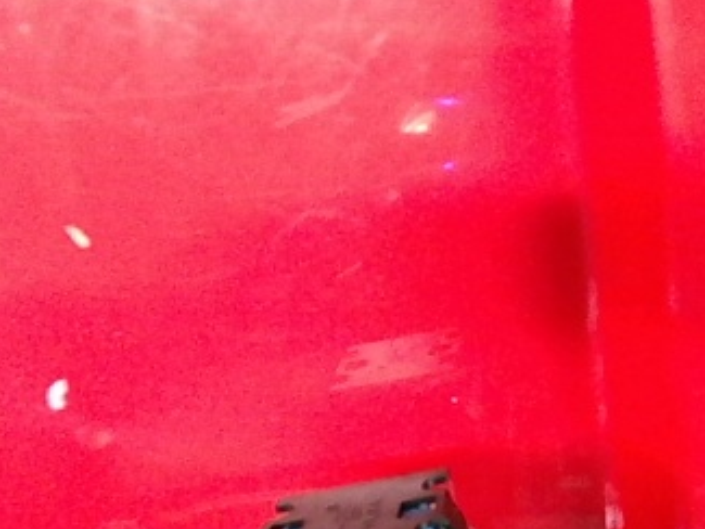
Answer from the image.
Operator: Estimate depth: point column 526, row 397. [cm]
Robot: Somewhere near 16.8 centimeters.
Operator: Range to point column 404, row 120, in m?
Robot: It's roughly 0.160 meters from the lens.
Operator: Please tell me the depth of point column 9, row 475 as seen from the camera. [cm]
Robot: 18.9 centimeters or so.
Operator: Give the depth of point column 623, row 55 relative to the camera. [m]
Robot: It's roughly 0.138 meters from the lens.
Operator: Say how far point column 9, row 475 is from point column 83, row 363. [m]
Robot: I'd say 0.033 meters.
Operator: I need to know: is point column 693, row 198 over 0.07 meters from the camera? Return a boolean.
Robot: True
